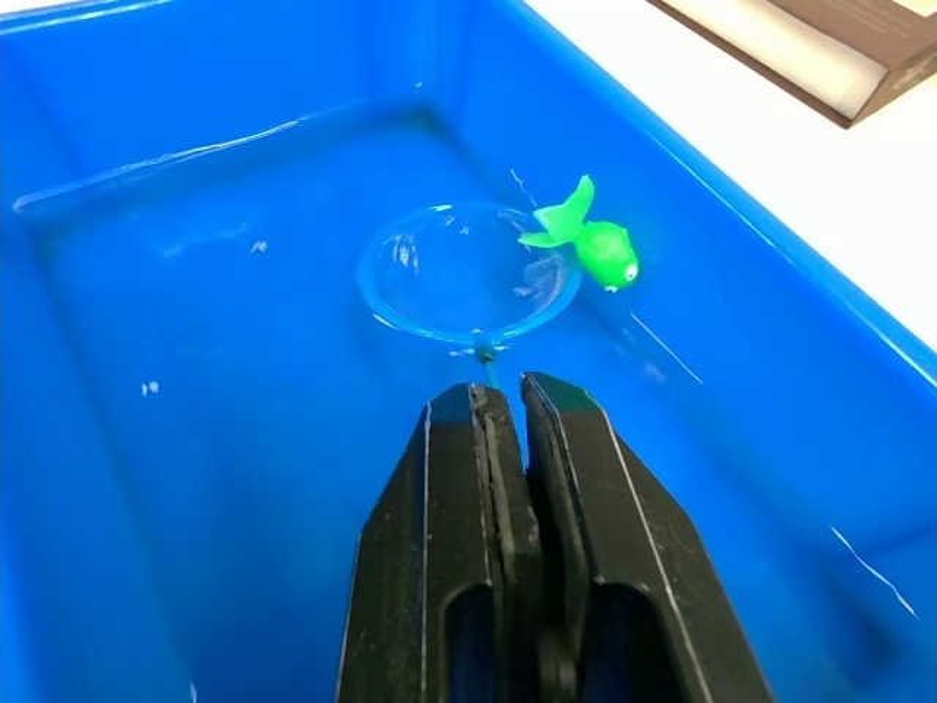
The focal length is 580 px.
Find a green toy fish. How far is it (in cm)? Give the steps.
Position in the image: (606, 255)
Edges: (553, 207), (613, 290)
Size in the image = √((613 − 553)² + (290 − 207)²) = 102 px
Actual size ≈ 3.3 cm
Depth = focal length × actual size / size in the image = 580 × 3.3 / 102 = 18.8 cm
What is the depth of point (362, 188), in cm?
22.6
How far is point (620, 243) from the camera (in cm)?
17.9
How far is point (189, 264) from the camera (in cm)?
20.3
